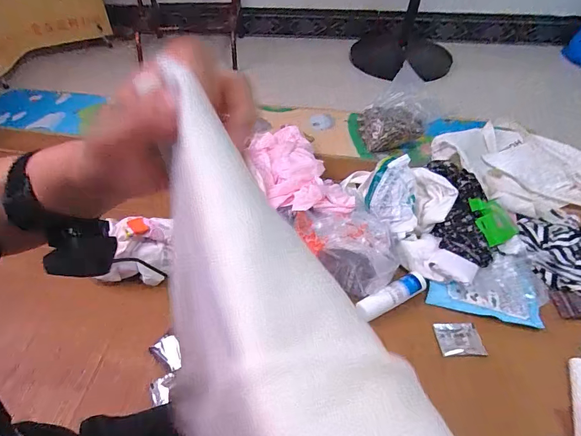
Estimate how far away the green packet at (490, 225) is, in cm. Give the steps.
Endpoints: (476, 198), (504, 243)
Actual size ≈ 10.9 cm
Apparent size = √((504 - 476)² + (243 - 198)²) = 53 px
Focal length ≈ 350 px
Distance = focal length × actual size / apparent size = 350 × 10.9 / 53 = 72.0 cm
